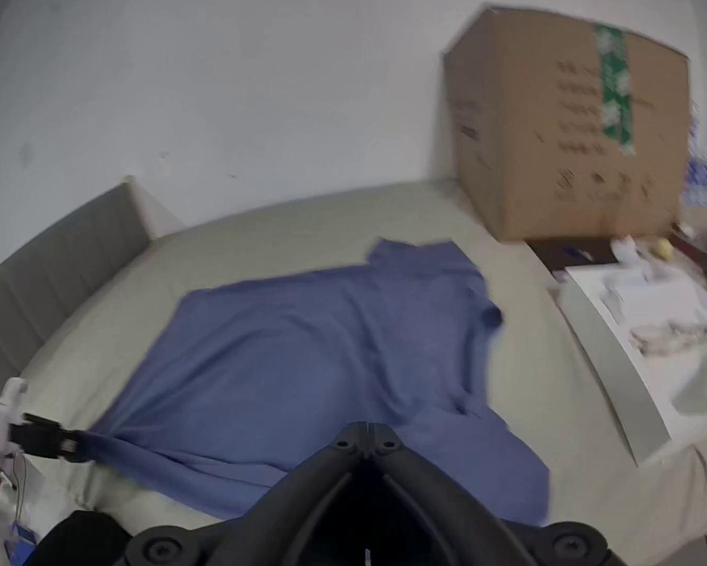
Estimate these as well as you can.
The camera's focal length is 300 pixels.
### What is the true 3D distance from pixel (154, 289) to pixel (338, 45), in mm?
1032mm

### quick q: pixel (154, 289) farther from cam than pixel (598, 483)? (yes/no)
yes

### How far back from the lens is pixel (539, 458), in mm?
208mm

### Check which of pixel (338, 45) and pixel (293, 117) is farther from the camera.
pixel (293, 117)

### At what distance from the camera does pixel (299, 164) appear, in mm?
1140mm

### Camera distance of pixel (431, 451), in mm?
247mm

